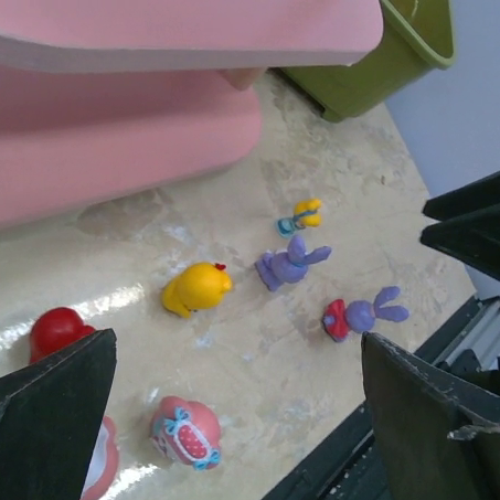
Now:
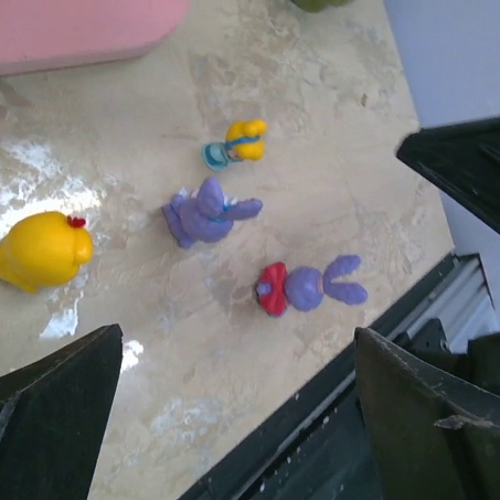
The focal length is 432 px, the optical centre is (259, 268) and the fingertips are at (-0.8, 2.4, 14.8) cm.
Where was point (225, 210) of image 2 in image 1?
[306, 257]
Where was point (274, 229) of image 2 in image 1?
[330, 277]
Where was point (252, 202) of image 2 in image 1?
[324, 248]
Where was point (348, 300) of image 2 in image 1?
[395, 319]
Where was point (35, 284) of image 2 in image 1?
[192, 310]
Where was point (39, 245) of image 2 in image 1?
[201, 280]
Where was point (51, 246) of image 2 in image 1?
[208, 281]
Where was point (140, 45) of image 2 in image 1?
[236, 159]
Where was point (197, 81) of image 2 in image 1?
[266, 178]
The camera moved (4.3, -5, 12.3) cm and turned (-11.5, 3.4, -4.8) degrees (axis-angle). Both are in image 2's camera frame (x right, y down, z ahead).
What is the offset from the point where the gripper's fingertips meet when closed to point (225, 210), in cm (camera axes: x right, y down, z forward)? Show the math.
Match in image 1: (306, 257)
Lens distortion: small
Corrected for the turn = (306, 257) rotated by (11.5, -3.4, 4.8) degrees = (285, 172)
Disparity in x = 285 − 225 = 60 px
Pixels from centre = 285 − 259 = 26 px
Depth = (focal length × move right − pixels from centre × move ahead) / disparity = (432 × 4.3 − 26 × 12.3) / 60 = (1857.6 − 319.8) / 60 = 1537.8 / 60 = 25.6 cm
Right of the camera = (x − centre x) × depth / focal length = (225 − 259) × 25.6 / 432 = -2.0 cm
Down from the camera = (y − centre y) × depth / focal length = (210 − 268) × 25.6 / 432 = -3.4 cm
From the fingertips = (right, down, depth) − fingertips = (-2.0, -3.4, 25.6) − (-0.8, 2.4, 14.8) = (-1.2, -5.8, 10.8) cm
Between the fingers? no
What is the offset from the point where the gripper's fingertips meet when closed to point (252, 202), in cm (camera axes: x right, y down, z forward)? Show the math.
Match in image 1: (324, 248)
Lens distortion: small
Corrected for the turn = (324, 248) rotated by (11.5, -3.4, 4.8) degrees = (305, 164)
Disparity in x = 305 − 252 = 53 px
Pixels from centre = 305 − 259 = 46 px
Depth = (focal length × move right − pixels from centre × move ahead) / disparity = (432 × 4.3 − 46 × 12.3) / 53 = (1857.6 − 565.8) / 53 = 1291.8 / 53 = 24.4 cm
Right of the camera = (x − centre x) × depth / focal length = (252 − 259) × 24.4 / 432 = -0.4 cm
Down from the camera = (y − centre y) × depth / focal length = (202 − 268) × 24.4 / 432 = -3.7 cm
From the fingertips = (right, down, depth) − fingertips = (-0.4, -3.7, 24.4) − (-0.8, 2.4, 14.8) = (0.4, -6.1, 9.6) cm
Between the fingers? no
